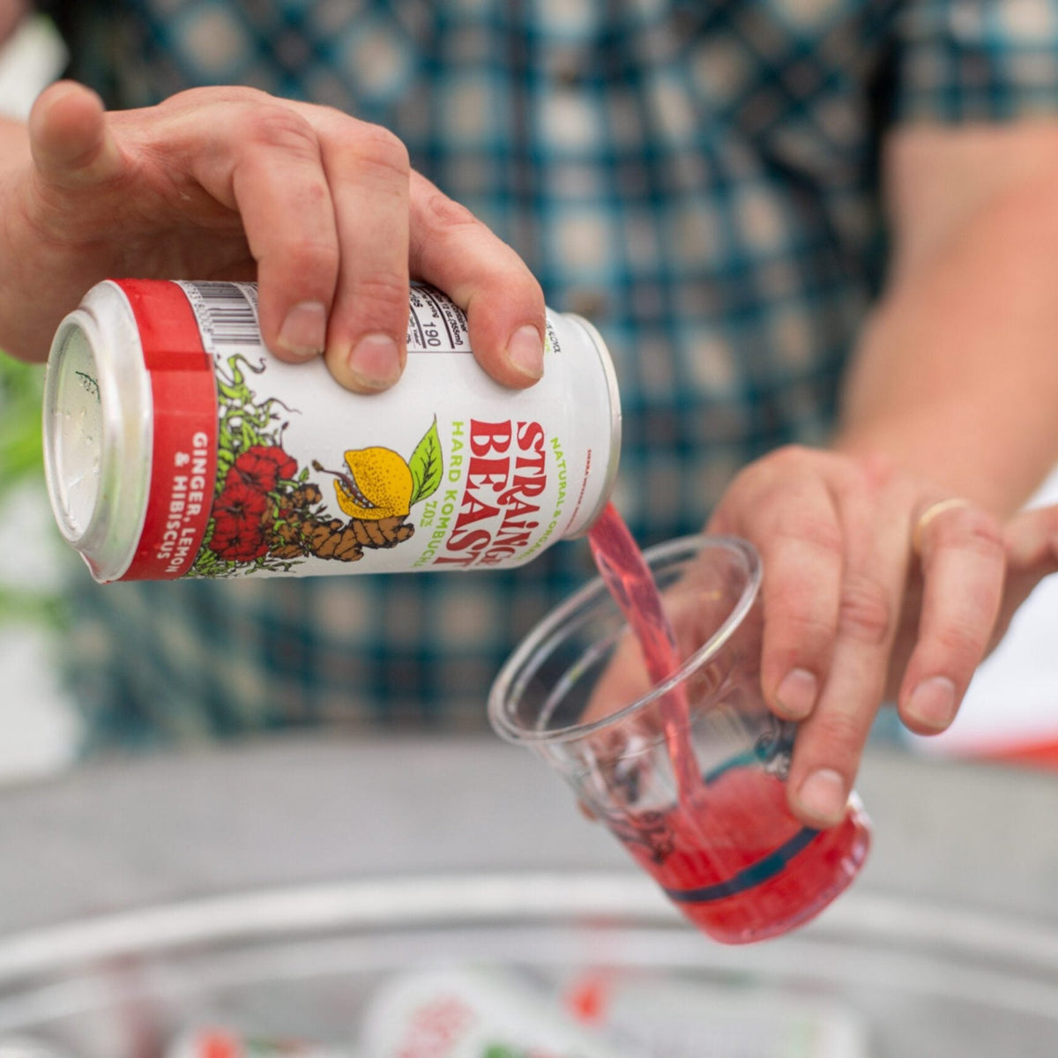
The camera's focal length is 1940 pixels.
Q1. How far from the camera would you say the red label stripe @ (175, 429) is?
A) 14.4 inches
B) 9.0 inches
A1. A

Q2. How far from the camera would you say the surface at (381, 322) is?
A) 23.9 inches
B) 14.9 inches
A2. B

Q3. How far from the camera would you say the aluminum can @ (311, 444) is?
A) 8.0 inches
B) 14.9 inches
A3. B

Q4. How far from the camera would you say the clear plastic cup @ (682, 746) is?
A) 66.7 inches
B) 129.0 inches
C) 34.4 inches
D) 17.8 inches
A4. D

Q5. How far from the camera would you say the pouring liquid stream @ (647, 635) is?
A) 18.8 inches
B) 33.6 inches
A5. A

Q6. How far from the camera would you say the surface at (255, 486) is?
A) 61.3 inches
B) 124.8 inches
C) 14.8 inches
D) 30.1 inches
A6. C

